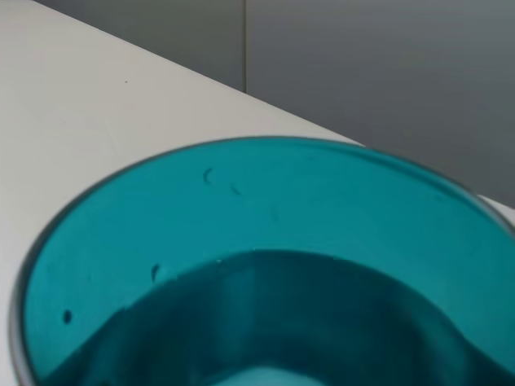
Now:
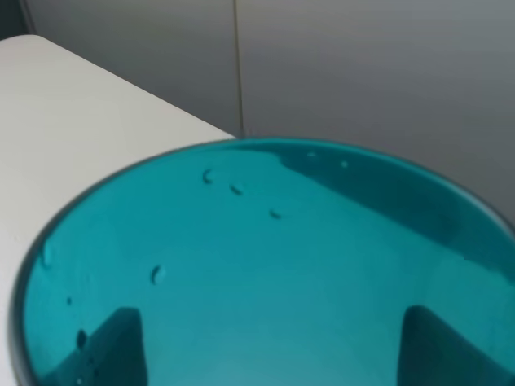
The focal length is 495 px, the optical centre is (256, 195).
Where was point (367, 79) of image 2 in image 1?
[387, 42]
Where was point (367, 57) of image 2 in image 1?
[390, 16]
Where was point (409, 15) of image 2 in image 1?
out of view
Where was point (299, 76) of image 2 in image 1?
[310, 43]
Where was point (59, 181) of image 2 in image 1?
[23, 119]
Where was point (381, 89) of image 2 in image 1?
[404, 53]
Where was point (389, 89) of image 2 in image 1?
[412, 54]
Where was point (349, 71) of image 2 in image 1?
[368, 33]
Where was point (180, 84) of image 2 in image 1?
[177, 58]
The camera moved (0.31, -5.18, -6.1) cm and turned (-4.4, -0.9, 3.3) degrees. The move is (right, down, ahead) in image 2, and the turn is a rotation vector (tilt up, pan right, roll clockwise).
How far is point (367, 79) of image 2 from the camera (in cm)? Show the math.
Same point in image 1: (387, 42)
Lens distortion: small
With the camera's turn undone = (387, 42) rotated by (4.4, 0.9, -3.3) degrees = (389, -9)
Disparity in y = -9 - 79 = -88 px
Pixels from centre = -9 - 195 = -204 px
Depth = (focal length * move down - pixels from centre * move ahead) / disparity = (495 * (-5.18) - (-204) * (-6.1)) / (-88) = (-2564.1 - 1244.4) / (-88) = -3808.5 / (-88) = 43.3 cm
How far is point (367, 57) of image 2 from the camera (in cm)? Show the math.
Same point in image 1: (390, 16)
Lens distortion: small
With the camera's turn undone = (390, 16) rotated by (4.4, 0.9, -3.3) degrees = (391, -37)
Disparity in y = -37 - 57 = -94 px
Pixels from centre = -37 - 195 = -232 px
Depth = (focal length * move down - pixels from centre * move ahead) / disparity = (495 * (-5.18) - (-232) * (-6.1)) / (-94) = (-2564.1 - 1415.2) / (-94) = -3979.3 / (-94) = 42.3 cm
